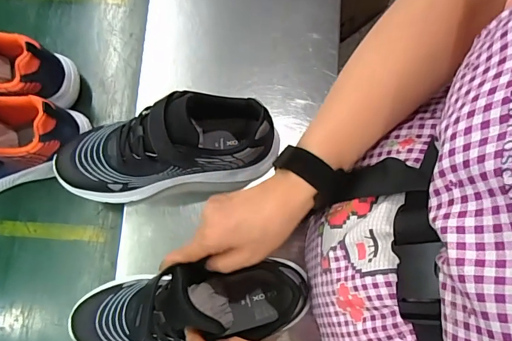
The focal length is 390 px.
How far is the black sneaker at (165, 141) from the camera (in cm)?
44.8
